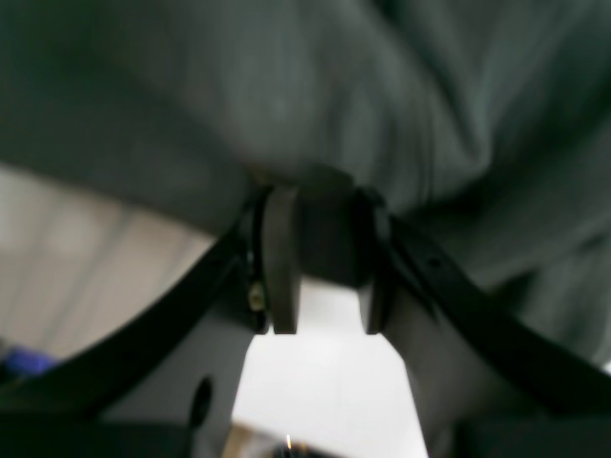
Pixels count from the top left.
viewer distance to the surface at (467, 388): 0.060 m
viewer distance to the surface at (272, 245): 0.093 m
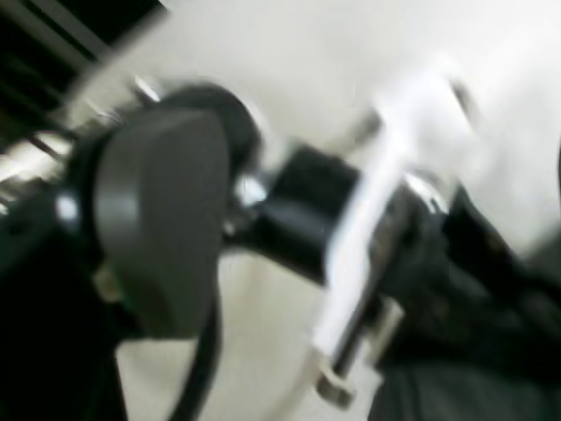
viewer distance to the surface at (350, 197): 0.200 m
viewer distance to the surface at (484, 356): 0.211 m
